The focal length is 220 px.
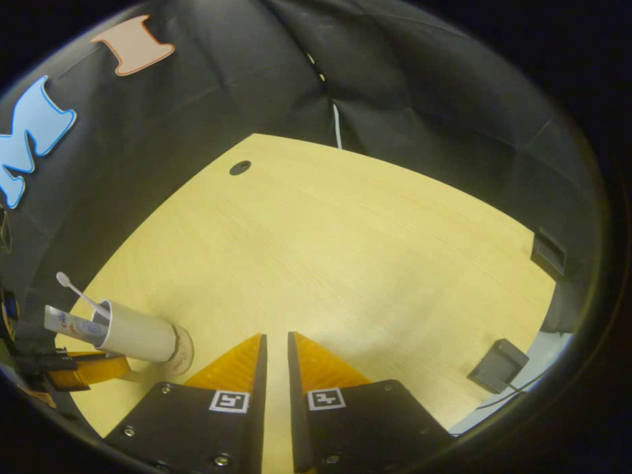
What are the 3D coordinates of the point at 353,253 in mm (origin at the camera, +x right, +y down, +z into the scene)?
(50, 23, 279)

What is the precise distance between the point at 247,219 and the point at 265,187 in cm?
8.9

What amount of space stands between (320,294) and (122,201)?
1.851 ft

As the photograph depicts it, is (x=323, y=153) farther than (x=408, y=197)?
Yes

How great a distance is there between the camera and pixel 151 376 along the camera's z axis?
0.20m

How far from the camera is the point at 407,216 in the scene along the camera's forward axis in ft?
0.95

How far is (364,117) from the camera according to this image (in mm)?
536

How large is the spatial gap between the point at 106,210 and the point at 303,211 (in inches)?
20.72

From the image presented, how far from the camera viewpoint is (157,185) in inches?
18.21

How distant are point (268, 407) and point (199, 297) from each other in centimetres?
21.2

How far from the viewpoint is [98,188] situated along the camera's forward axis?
32.0cm

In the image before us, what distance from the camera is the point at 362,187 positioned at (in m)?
0.34

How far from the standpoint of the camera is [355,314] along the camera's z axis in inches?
9.12

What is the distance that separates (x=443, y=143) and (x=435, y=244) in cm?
40.8

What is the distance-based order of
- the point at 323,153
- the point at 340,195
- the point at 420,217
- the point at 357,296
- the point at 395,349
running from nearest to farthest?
1. the point at 395,349
2. the point at 357,296
3. the point at 420,217
4. the point at 340,195
5. the point at 323,153

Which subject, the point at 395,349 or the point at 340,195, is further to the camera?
the point at 340,195

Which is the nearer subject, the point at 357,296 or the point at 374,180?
the point at 357,296

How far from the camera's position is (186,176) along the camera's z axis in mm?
522

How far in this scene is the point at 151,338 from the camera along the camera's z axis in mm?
183

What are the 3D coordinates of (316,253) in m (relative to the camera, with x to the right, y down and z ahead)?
(0.000, 0.025, 0.292)

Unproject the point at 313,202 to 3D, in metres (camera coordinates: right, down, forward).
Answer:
(-0.003, -0.063, 0.349)

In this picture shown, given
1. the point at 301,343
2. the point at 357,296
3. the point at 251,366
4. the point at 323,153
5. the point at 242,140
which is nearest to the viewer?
the point at 251,366

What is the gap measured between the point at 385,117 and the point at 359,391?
640 millimetres
